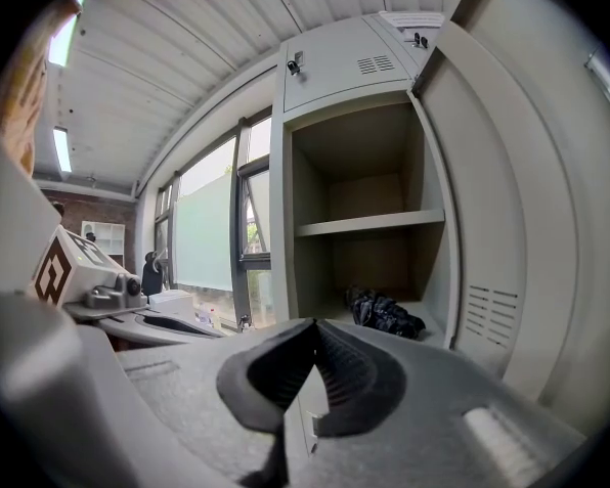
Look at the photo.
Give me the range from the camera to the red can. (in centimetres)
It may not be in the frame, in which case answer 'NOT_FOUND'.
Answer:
NOT_FOUND
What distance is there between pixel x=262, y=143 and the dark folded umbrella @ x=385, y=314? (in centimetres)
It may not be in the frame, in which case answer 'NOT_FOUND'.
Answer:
175.5
